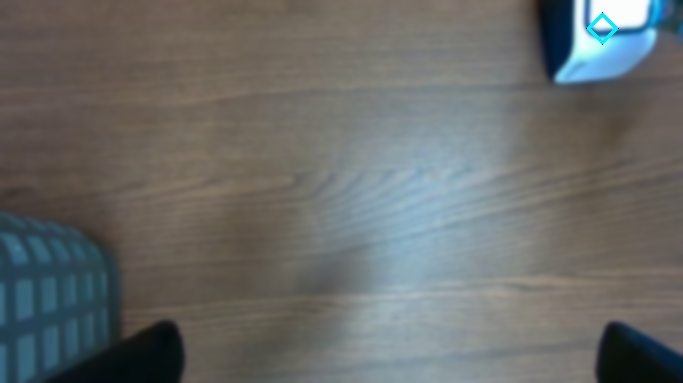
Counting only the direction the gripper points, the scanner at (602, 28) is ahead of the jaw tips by 34.3 centimetres.
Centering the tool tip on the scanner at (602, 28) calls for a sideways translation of 20.9 centimetres to the right.
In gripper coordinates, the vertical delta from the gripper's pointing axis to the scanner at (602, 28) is 5.8 centimetres up.
